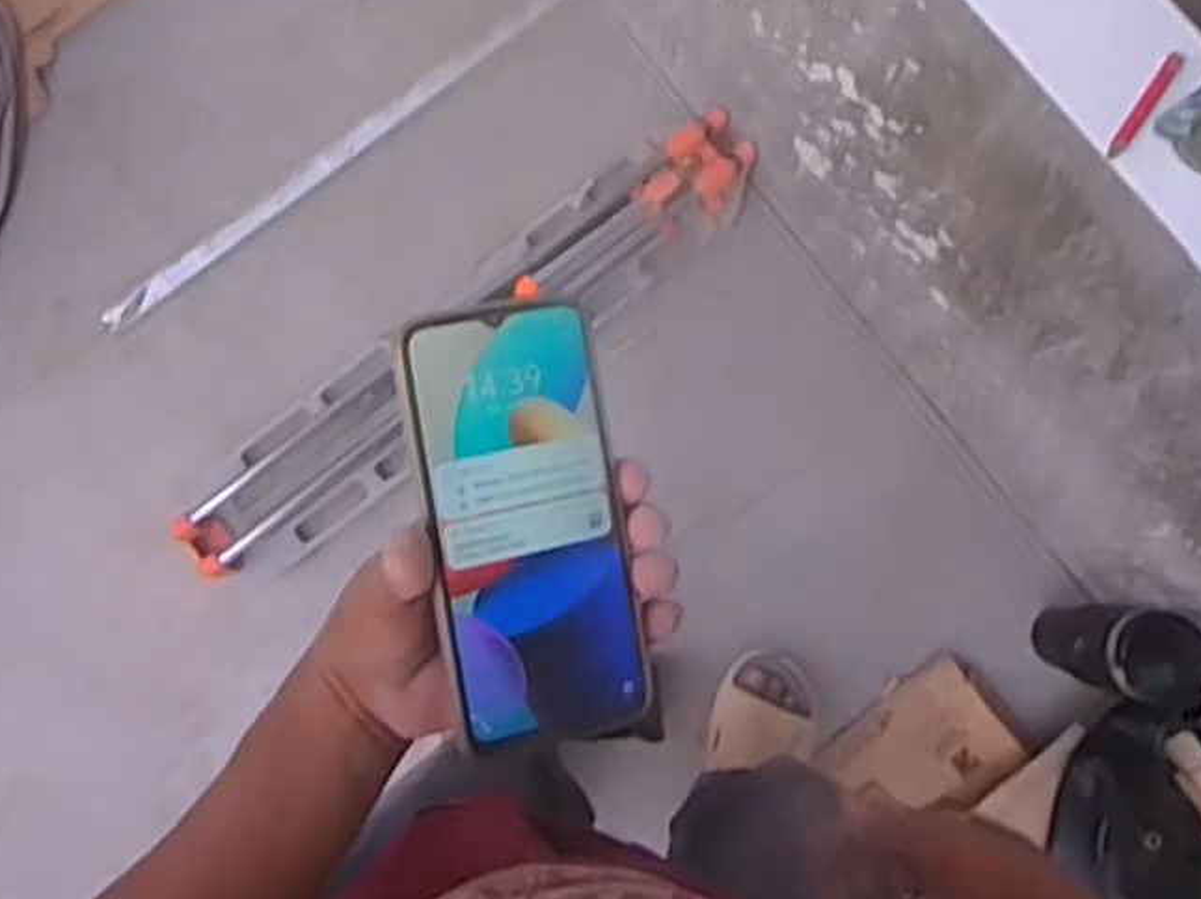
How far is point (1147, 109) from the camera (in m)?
0.83
